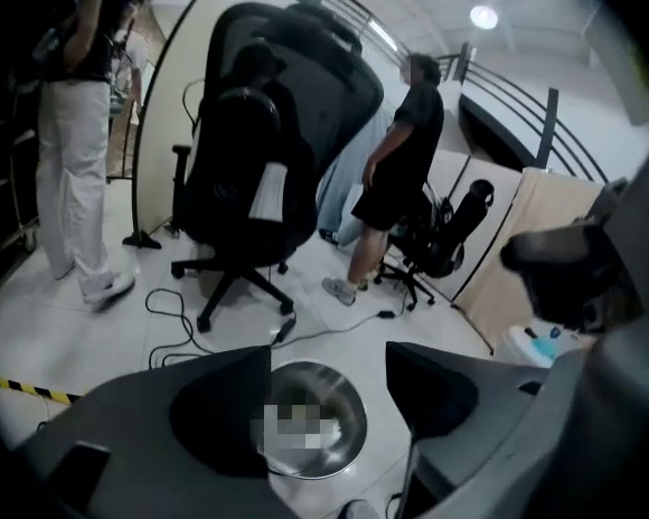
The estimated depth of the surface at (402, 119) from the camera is 598 millimetres.
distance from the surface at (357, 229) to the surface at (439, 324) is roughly 1183 millimetres
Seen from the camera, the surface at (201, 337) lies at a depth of 563 millimetres.
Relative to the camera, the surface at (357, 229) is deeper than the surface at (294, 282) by 576 millimetres.
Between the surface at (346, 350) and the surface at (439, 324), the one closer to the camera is the surface at (346, 350).
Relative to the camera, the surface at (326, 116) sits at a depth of 409 millimetres.
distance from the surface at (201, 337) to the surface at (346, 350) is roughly 650 millimetres
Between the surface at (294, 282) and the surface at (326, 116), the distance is 909 millimetres.
